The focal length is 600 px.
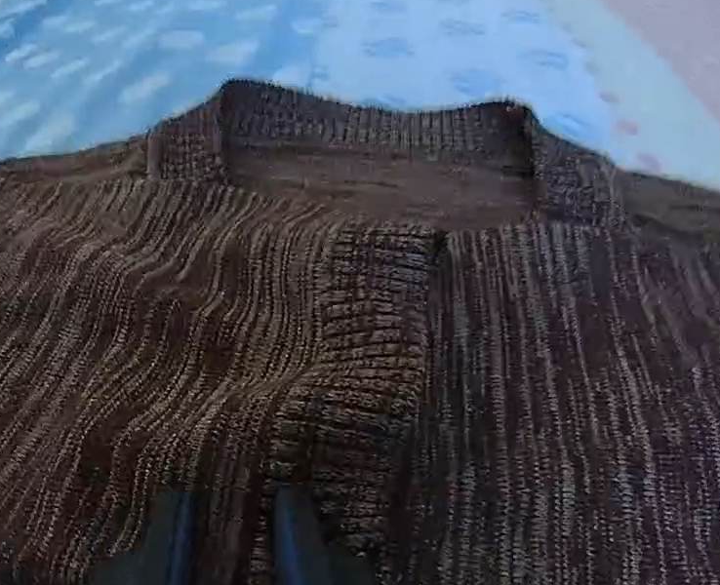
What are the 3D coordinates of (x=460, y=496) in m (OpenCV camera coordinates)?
(0.023, 0.044, 0.125)

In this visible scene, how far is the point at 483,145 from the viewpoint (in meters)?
0.232

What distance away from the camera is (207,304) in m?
0.162

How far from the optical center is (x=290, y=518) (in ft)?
0.333

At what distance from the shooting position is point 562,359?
0.494 feet

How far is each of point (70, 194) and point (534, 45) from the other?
277 mm

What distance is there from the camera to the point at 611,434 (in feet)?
0.437

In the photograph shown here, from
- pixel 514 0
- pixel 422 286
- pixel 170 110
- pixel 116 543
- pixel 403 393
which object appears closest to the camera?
pixel 116 543

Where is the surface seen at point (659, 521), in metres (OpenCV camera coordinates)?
(0.071, 0.048, 0.117)

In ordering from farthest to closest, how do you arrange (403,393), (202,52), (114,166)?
1. (202,52)
2. (114,166)
3. (403,393)

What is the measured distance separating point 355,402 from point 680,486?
8.2cm

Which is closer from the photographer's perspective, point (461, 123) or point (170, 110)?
point (461, 123)

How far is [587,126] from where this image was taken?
0.857 ft

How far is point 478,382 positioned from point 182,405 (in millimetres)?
73

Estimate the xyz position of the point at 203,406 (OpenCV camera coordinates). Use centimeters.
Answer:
(-3.6, 2.6, 13.3)

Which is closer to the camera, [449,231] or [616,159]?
[449,231]

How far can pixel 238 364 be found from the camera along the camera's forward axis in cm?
14.6

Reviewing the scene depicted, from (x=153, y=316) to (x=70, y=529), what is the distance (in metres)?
0.067

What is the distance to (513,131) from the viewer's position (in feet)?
0.743

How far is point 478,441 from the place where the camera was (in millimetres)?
135

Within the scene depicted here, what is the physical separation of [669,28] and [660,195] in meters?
0.295

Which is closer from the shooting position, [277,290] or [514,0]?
[277,290]

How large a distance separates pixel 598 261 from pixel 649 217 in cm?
3.8
